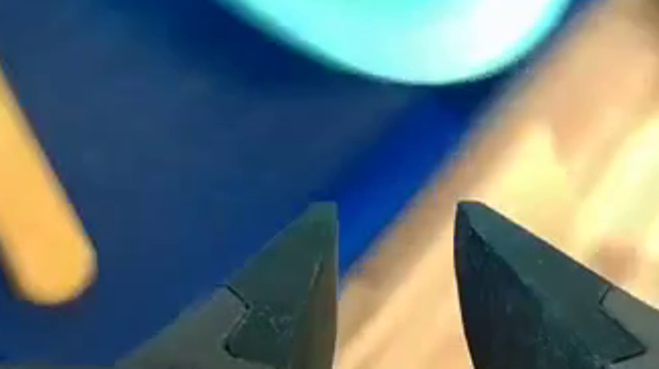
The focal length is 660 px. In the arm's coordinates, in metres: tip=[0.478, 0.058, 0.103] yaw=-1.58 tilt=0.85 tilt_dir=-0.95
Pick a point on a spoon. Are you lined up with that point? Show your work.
Spoon: at (43, 244)
Spot straight below the gripper: (133, 217)
Offset right in the picture ≈ -0.026 m
Offset up in the picture ≈ -0.006 m
Picture right, in the arm's axes = (cos(yaw), sin(yaw)) = (cos(-1.58), sin(-1.58)) = (-0.009, -1.000)
Picture up, in the arm's axes = (-sin(yaw), cos(yaw)) = (1.000, -0.009)
Move = offset right * picture right + offset up * picture up = -0.026 * (-0.009, -1.000) + (-0.006) * (1.000, -0.009) = (-0.006, 0.026) m
New position = tip + move = (0.478, 0.058) + (-0.006, 0.026) = (0.472, 0.084) m
Length of the move = sqrt((-0.006)^2 + 0.026^2) = 0.027 m
Lined up (within 0.02 m)? 0.027 >= 0.02, so no
